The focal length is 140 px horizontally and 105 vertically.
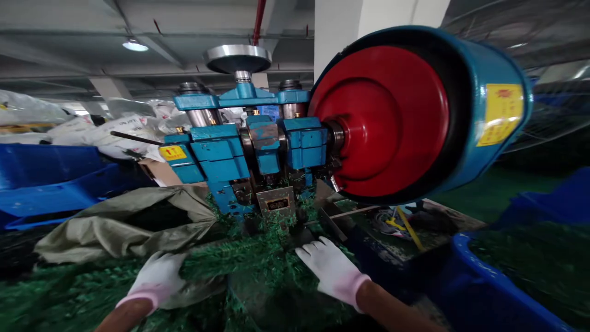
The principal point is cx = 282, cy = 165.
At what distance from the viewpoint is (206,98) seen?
0.247 meters

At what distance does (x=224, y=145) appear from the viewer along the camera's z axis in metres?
0.181

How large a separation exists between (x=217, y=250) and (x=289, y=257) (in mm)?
184

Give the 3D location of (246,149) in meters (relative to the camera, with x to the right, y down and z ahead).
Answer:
(-0.055, -0.033, 0.219)

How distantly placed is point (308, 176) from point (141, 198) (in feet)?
2.918

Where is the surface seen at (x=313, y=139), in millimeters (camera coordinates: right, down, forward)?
(45, -51, 210)

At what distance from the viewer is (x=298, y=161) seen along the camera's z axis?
0.229 meters

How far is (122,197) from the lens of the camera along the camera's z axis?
2.398ft

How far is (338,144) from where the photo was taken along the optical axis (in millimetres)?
241

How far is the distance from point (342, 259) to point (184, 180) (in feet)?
1.256

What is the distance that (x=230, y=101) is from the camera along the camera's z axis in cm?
27.0

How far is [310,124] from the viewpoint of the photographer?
0.225 m

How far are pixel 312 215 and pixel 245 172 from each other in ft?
1.426

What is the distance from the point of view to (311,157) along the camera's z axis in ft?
0.740

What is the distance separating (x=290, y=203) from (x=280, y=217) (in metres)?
0.053

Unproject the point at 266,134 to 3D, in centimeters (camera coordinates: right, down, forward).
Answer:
(-2.3, -5.8, 19.8)

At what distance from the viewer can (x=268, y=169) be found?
0.250 metres

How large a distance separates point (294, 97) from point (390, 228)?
0.779m
